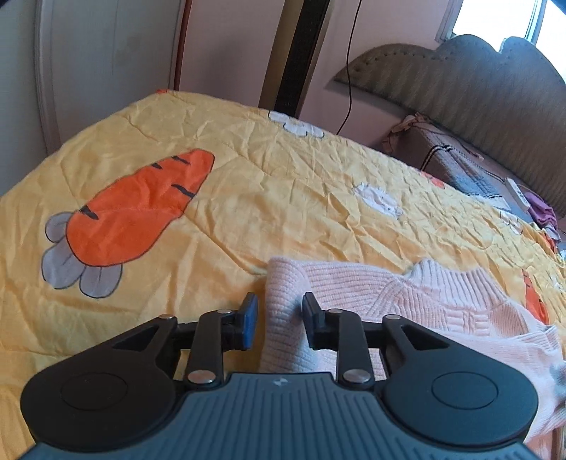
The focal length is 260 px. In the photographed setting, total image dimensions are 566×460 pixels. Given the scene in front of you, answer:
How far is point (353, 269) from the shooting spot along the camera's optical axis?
0.212 m

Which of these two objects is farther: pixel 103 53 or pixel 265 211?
pixel 103 53

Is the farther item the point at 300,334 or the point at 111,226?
the point at 111,226

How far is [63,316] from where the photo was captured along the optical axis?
126 millimetres

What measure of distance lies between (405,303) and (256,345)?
12.8 centimetres

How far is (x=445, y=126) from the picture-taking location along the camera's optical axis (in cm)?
100.3

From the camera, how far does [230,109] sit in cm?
40.9

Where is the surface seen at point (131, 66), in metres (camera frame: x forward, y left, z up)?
(0.664, 0.508, 0.580)

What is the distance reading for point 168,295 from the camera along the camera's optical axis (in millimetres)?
165

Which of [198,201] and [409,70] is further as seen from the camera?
[409,70]

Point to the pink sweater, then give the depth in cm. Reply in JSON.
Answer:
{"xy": [406, 297], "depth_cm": 20.2}

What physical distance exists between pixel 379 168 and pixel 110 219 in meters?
0.379

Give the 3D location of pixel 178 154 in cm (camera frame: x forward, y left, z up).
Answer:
(27.9, 11.6, 9.3)

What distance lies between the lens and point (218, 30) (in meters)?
0.871

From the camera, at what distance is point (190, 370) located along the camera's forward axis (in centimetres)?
6.2

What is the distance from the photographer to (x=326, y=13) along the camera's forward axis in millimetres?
492

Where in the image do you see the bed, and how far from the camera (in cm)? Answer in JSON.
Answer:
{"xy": [247, 197], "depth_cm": 25.6}

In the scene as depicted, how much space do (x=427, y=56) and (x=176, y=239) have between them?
47.55 inches

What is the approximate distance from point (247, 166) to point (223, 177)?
0.135 feet
